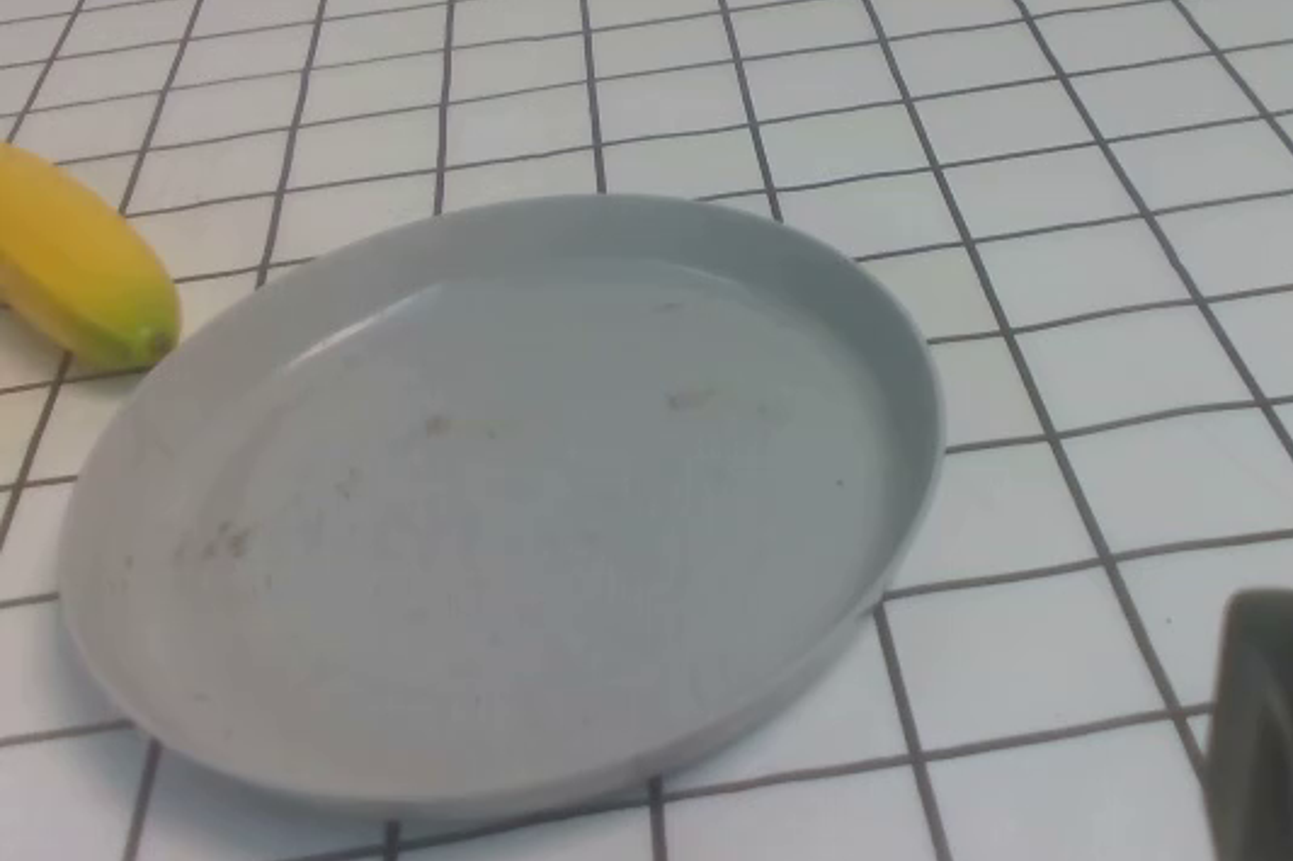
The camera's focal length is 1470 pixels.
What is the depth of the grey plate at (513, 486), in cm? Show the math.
Actual size ≈ 18.9 cm
Opposite edges: (65, 611), (939, 409)
Size in pixels = sqrt((939 - 65)^2 + (611 - 409)^2) = 897 px
Depth = focal length * actual size / size in pixels = 1470 * 18.9 / 897 = 31.0 cm
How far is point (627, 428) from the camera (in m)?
0.353
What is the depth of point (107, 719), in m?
0.306
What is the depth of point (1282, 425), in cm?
34.0
